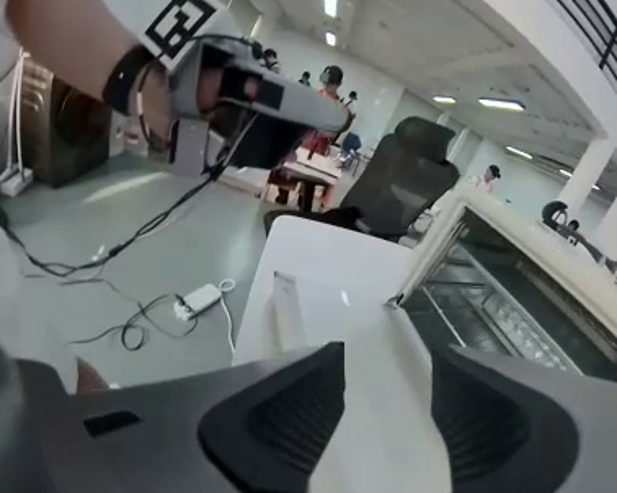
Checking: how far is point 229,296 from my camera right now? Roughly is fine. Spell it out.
fifty inches

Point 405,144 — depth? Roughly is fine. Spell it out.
forty-three inches

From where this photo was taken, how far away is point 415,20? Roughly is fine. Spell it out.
ninety-three inches

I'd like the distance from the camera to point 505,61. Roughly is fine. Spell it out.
seventy-one inches

